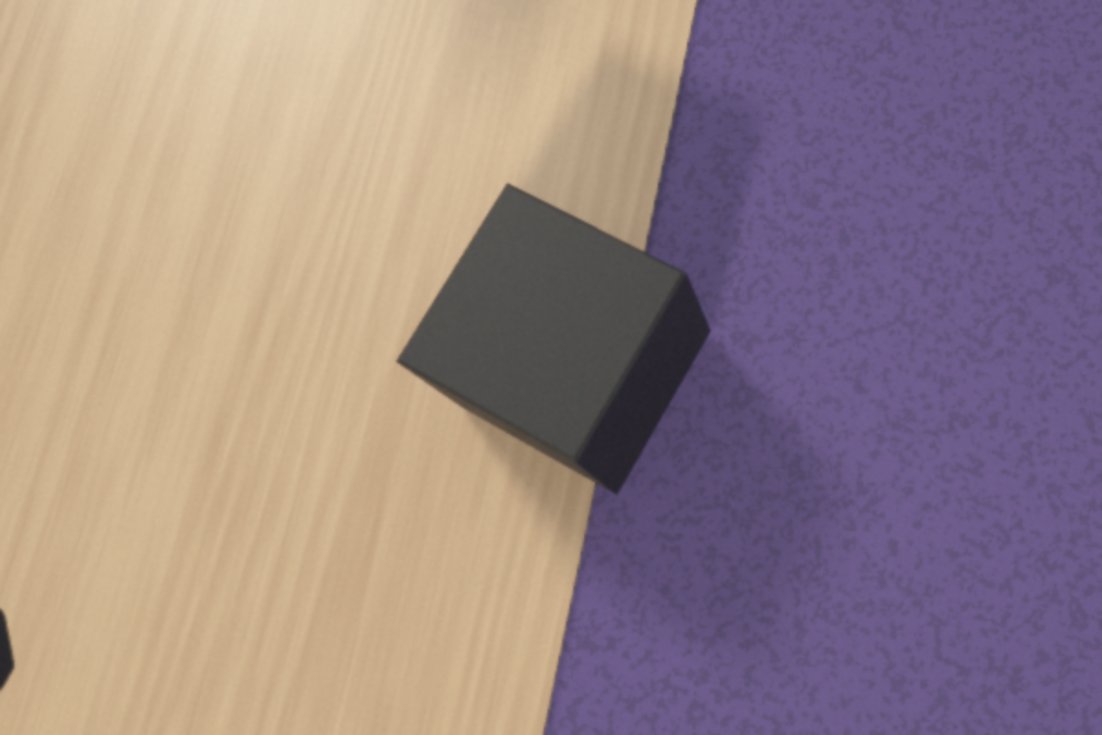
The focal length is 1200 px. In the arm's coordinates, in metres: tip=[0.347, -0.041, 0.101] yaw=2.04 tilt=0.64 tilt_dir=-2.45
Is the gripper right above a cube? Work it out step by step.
Cube: pixel (561, 337)
Spot straight below the gripper: (731, 659)
Error right in the picture ≈ -0.019 m
Error up in the picture ≈ 0.040 m
Picture right, in the arm's axes = (cos(yaw), sin(yaw)) = (cos(2.04), sin(2.04)) = (-0.452, 0.892)
Picture up, in the arm's axes = (-sin(yaw), cos(yaw)) = (-0.892, -0.452)
Move = error right × picture right + error up × picture up = -0.019 × (-0.452, 0.892) + 0.040 × (-0.892, -0.452) = (-0.027, -0.035) m
New position = tip + move = (0.347, -0.041) + (-0.027, -0.035) = (0.320, -0.076) m
Distance to move = √((-0.027)² + (-0.035)²) = 0.044 m
Lined up (within 0.02 m)? 0.044 ≥ 0.02, so no
